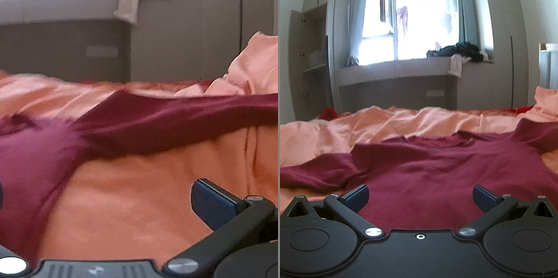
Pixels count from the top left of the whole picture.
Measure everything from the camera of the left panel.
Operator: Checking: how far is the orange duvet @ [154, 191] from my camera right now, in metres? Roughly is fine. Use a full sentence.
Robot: The orange duvet @ [154, 191] has a depth from the camera of 0.33m.
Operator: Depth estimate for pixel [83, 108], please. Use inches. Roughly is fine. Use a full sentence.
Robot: The z-distance from the camera to pixel [83, 108] is 23in.
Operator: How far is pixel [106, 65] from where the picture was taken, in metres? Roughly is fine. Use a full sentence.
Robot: From where the picture was taken, pixel [106, 65] is about 2.27m away.
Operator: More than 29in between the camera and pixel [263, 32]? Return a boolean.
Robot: true
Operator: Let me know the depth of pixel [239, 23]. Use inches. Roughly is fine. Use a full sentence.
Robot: The distance from the camera to pixel [239, 23] is 70in.
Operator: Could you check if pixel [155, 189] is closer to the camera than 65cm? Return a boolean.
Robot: true
